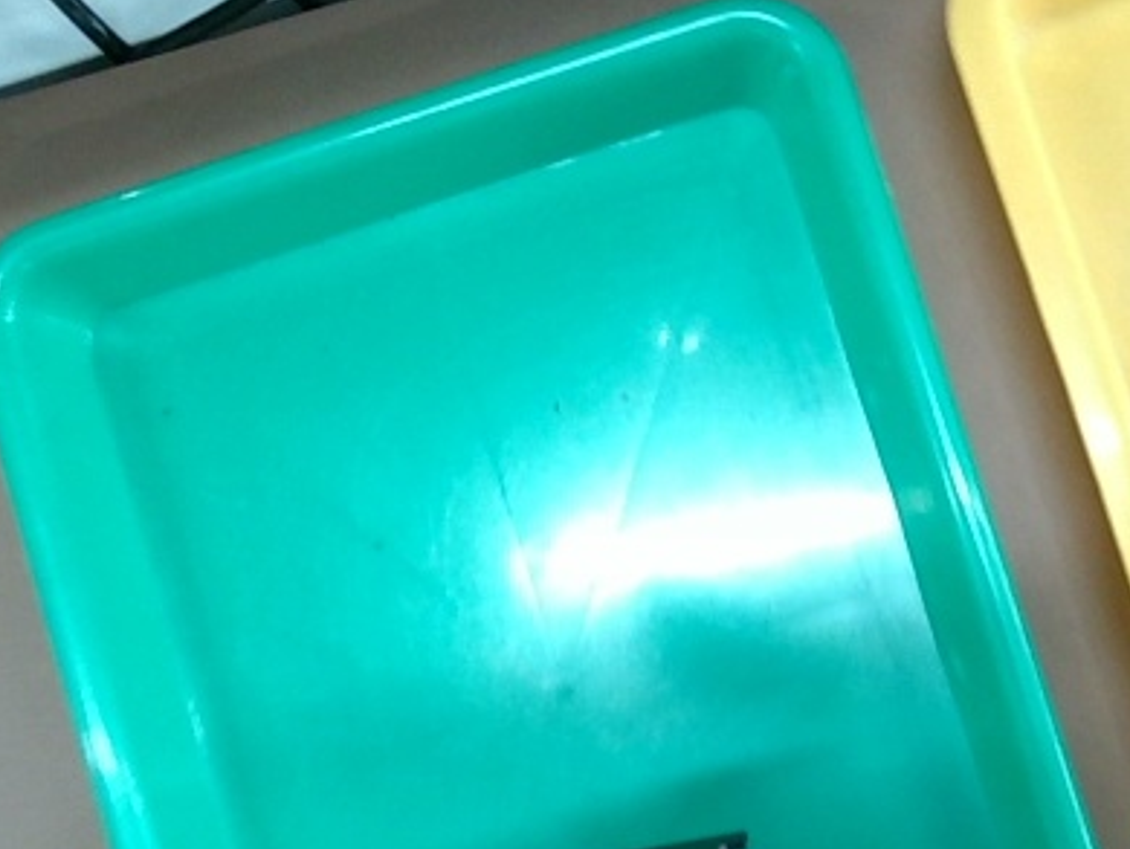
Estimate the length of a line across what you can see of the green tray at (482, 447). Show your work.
Physical span ~ 24.9 cm
Edge pixels: (102, 812), (988, 530)
Apparent span = sqrt((988 - 102)**2 + (812 - 530)**2) = 930 px
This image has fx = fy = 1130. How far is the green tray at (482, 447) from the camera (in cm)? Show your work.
Depth = focal length * physical span / apparent span = 1130 * 24.9 / 930 = 30.3 cm
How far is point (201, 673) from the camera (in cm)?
32.4
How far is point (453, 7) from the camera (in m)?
0.328
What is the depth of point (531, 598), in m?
0.321
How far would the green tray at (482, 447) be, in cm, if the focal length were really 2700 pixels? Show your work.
Depth = focal length * physical span / apparent span = 2700 * 24.9 / 930 = 72.3 cm
